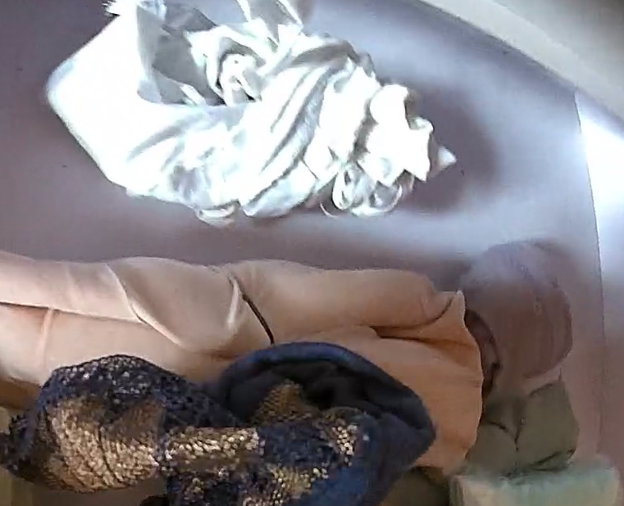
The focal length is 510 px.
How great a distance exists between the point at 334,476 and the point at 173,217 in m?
0.165

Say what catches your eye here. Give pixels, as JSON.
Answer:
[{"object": "long pink roll", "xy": [177, 307]}, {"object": "navy lace-trimmed garment", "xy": [259, 446]}, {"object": "crumpled white cloth", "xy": [251, 127]}]

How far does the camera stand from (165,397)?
82mm

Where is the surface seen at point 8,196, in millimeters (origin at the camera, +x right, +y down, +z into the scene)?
(-127, -30, 188)

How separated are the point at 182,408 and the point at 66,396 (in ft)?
0.074

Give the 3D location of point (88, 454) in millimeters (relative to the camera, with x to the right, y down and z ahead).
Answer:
(-39, 34, 77)

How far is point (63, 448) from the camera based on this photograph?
0.078 m

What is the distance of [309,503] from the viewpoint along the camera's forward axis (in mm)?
71

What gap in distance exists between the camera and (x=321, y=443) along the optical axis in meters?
0.074

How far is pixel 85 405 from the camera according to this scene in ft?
0.264

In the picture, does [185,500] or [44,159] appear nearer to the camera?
[185,500]

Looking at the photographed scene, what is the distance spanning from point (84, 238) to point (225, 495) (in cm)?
15.8

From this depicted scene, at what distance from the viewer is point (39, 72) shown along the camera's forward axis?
20.3 centimetres

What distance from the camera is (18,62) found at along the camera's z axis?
200 mm

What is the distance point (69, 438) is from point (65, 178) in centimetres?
15.3

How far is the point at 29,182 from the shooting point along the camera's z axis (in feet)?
0.634
